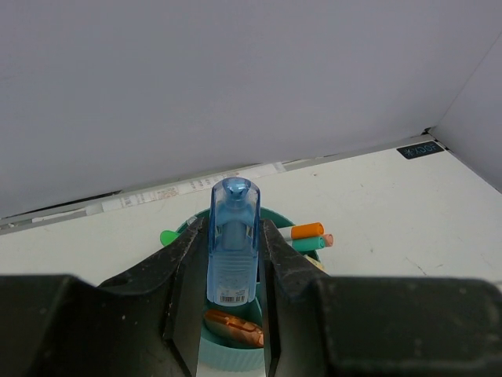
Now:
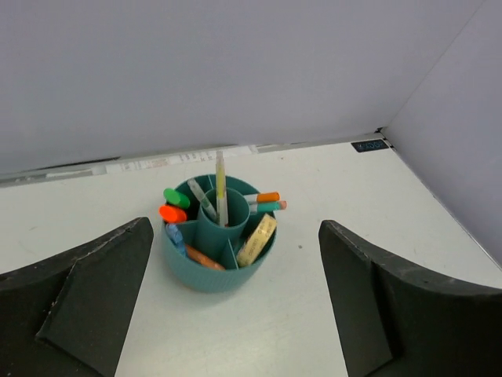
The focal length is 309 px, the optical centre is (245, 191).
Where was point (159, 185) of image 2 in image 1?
[166, 221]
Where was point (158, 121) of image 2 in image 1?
[160, 143]
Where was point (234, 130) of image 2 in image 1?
[255, 147]
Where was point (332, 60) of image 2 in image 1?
[367, 49]
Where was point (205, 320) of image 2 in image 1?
out of view
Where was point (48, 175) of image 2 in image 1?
[34, 220]
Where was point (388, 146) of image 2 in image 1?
[443, 148]
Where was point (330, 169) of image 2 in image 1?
[377, 183]
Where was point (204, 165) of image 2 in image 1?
hidden
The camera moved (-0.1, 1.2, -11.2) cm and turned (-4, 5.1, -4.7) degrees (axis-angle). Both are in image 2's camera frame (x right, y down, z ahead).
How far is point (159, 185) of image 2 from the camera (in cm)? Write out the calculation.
Match in image 1: (166, 221)
Lens distortion: small
Corrected for the turn = (166, 221) rotated by (4, -5.1, 4.7) degrees = (135, 192)
Shift in x = 135 - 159 = -24 px
Pixels from centre = 135 - 245 = -110 px
Depth = (focal length * move right - pixels from centre * move ahead) / shift = (309 * (-0.1) - (-110) * (-11.2)) / (-24) = (-30.9 - 1232) / (-24) = -1262.9 / (-24) = 52.6 cm
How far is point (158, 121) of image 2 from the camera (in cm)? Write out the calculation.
Match in image 1: (160, 143)
Lens distortion: small
Corrected for the turn = (160, 143) rotated by (4, -5.1, 4.7) degrees = (134, 111)
Shift in x = 134 - 158 = -24 px
Pixels from centre = 134 - 245 = -111 px
Depth = (focal length * move right - pixels from centre * move ahead) / shift = (309 * (-0.1) - (-111) * (-11.2)) / (-24) = (-30.9 - 1243.2) / (-24) = -1274.1 / (-24) = 53.1 cm
